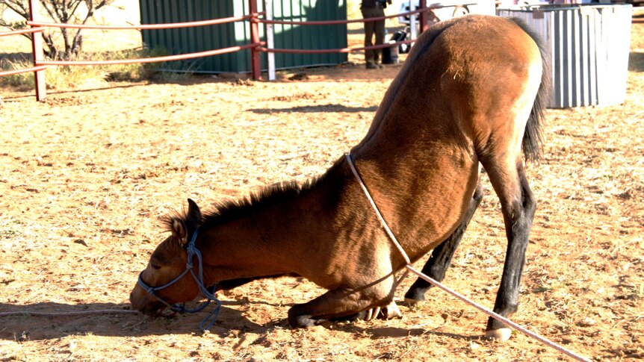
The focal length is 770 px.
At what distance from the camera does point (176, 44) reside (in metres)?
14.8

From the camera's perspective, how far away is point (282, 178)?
746 centimetres

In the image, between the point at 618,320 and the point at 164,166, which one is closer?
the point at 618,320

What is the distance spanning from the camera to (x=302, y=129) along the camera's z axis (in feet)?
31.2

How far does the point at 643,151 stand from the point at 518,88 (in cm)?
430

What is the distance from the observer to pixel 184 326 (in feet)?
15.5

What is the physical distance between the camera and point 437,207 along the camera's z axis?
14.2 ft

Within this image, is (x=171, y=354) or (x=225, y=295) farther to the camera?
(x=225, y=295)

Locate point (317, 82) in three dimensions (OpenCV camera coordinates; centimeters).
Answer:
(-7, -170, 1334)

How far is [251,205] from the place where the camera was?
4582 mm

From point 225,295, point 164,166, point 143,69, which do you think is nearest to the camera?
point 225,295

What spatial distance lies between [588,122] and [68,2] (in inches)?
364

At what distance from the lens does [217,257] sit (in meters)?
4.52

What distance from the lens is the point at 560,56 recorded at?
10258mm

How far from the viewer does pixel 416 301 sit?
16.1 ft

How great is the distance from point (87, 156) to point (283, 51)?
5104mm

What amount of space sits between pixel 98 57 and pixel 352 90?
487cm

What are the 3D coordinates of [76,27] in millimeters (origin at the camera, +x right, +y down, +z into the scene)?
(-3549, -2226, 11156)

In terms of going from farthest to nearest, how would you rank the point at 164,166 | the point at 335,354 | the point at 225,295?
the point at 164,166 > the point at 225,295 > the point at 335,354

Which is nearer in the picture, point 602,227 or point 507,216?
point 507,216

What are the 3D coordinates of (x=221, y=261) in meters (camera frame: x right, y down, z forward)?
(-0.59, 0.47, 4.53)

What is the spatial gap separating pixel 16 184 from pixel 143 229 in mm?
1994

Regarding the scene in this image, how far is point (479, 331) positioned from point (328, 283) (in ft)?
3.05
